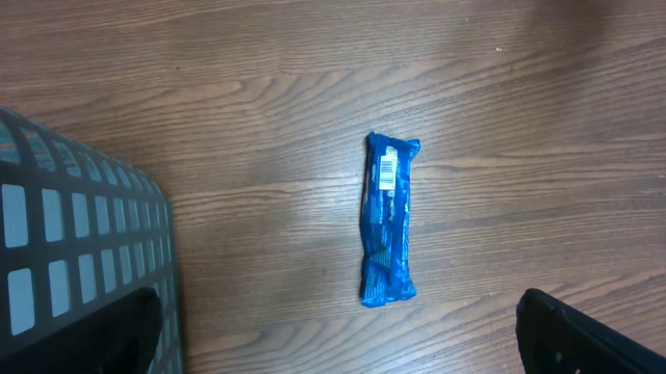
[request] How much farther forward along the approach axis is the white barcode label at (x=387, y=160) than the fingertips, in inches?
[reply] 10.8 in
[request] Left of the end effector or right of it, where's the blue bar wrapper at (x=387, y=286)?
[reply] right
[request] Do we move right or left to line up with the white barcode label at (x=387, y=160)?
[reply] right
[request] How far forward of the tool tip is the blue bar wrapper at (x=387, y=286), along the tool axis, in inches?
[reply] 8.4 in
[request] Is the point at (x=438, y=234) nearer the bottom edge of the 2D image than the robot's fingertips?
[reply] no
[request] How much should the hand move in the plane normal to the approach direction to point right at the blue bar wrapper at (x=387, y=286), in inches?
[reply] right 2.3 in; down 7.3 in
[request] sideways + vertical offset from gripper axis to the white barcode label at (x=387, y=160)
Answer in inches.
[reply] right 2.3 in; down 2.5 in
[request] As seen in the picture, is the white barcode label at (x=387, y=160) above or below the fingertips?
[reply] above
